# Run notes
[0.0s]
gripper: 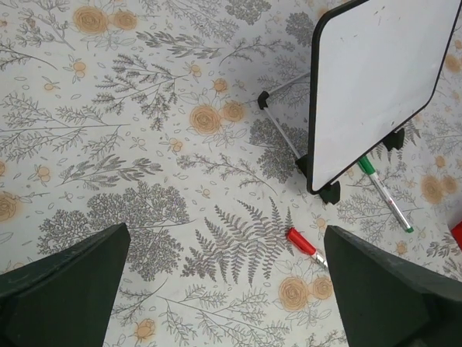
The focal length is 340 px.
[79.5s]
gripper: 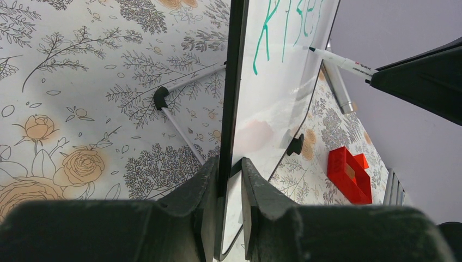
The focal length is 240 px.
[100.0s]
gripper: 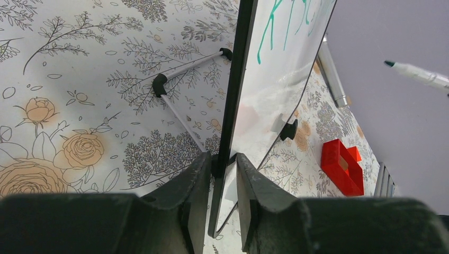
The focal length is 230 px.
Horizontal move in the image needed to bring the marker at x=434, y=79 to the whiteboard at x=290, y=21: left.
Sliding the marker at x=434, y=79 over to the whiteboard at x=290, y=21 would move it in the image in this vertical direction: up.
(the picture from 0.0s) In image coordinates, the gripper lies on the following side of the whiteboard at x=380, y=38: left.
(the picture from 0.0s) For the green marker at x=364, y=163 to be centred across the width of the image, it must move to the left.
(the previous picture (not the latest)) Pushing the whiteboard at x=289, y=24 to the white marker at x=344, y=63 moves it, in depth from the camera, farther
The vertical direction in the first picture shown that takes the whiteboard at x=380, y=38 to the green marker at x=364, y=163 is down.
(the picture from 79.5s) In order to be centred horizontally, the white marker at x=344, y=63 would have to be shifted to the left.
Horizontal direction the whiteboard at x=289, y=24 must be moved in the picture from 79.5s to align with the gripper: left.
